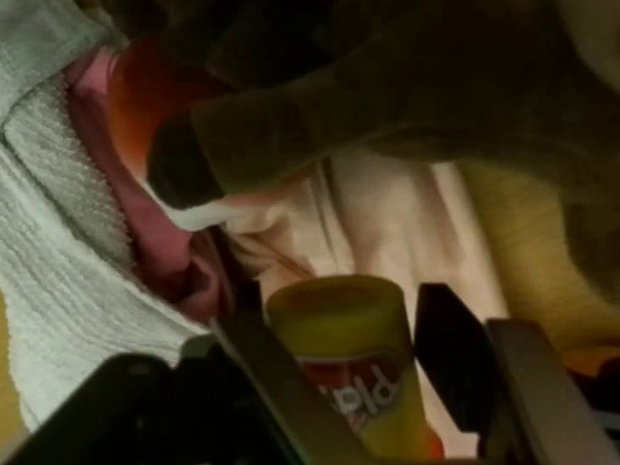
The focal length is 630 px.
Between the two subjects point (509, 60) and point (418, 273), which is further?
point (418, 273)

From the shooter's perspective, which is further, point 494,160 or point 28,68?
point 28,68

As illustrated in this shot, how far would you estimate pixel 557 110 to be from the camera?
18.5cm

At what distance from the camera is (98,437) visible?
0.09m

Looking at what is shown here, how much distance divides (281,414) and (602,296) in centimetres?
14.2

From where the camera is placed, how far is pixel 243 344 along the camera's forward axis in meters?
0.12

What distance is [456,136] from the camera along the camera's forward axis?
0.614 feet

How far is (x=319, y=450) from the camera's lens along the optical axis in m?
0.09

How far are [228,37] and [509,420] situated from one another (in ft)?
0.42

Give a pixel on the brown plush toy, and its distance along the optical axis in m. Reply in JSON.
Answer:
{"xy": [429, 94], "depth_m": 0.177}

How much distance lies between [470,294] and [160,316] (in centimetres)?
13.1

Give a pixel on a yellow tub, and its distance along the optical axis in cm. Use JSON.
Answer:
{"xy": [361, 376], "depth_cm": 14.3}

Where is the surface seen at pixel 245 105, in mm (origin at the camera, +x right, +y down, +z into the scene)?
(-18, -34, 168)

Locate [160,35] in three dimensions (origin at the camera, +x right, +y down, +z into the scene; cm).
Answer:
(-4.8, -6.3, 19.7)

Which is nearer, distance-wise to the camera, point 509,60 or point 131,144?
point 509,60

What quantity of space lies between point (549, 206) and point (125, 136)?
0.554ft

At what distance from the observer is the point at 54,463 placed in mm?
85

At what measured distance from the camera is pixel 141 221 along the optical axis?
263 mm

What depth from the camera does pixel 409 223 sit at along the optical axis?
26.5 centimetres
